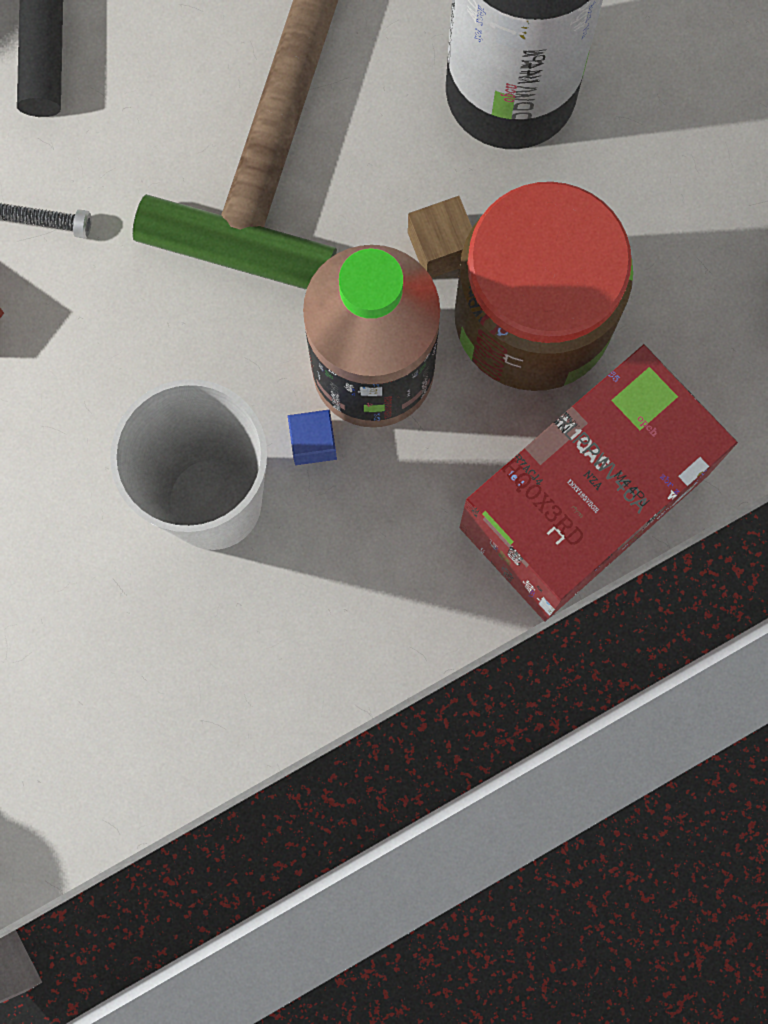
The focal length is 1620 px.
**Question:** Work out how far the bolt at <49, 218> is from the camera's viewpoint.
**Answer:** Roughly 90.3 centimetres from the viewpoint.

**Question:** Not the pixel distance, the real one: how far is the bottle at <372, 334> from point <367, 275>?
**Answer:** Roughly 3.2 centimetres in a straight line.

**Question:** The jar at <542, 285> to the bolt at <49, 218>, how far?
**Answer:** I get 28.7 centimetres.

**Question:** Q: distance between point <254, 525> and the block at <312, 437>?
**Answer:** The distance is about 5.8 centimetres.

